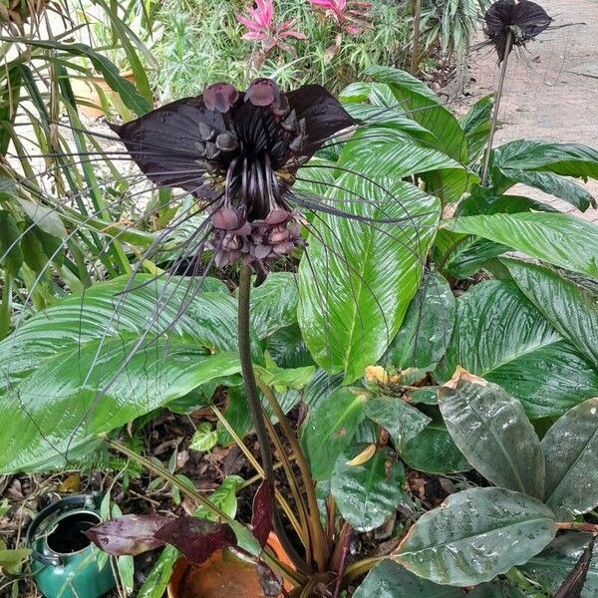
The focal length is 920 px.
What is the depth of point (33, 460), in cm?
134.5
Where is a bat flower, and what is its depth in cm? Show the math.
Position in the image: (238, 160)
Opposite edges: (127, 149), (304, 162)
Apparent size = sqrt((304 - 127)^2 + (162 - 149)^2) = 177 px
Actual size ≈ 20.7 cm
Distance from the camera = focal length * actual size / apparent size = 920 * 20.7 / 177 = 107.6 cm
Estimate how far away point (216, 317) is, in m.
1.646
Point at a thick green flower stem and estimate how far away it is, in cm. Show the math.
Position in the image: (256, 408)
Opposite edges: (241, 267), (298, 569)
Apparent size = sqrt((298 - 241)^2 + (569 - 267)^2) = 307 px
Actual size ≈ 44.8 cm
Distance from the camera = focal length * actual size / apparent size = 920 * 44.8 / 307 = 134.3 cm
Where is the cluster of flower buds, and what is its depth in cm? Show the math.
Position in the image: (252, 237)
Opposite edges: (209, 240), (298, 233)
Apparent size = sqrt((298 - 209)^2 + (240 - 233)^2) = 89 px
Actual size ≈ 10.3 cm
Distance from the camera = focal length * actual size / apparent size = 920 * 10.3 / 89 = 106.5 cm
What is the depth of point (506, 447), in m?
1.451
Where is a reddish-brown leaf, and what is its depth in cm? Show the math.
Position in the image: (128, 534)
Opposite edges: (91, 539), (166, 522)
Apparent size = sqrt((166 - 91)^2 + (539 - 522)^2) = 77 px
Actual size ≈ 12.9 cm
Distance from the camera = focal length * actual size / apparent size = 920 * 12.9 / 77 = 154.1 cm
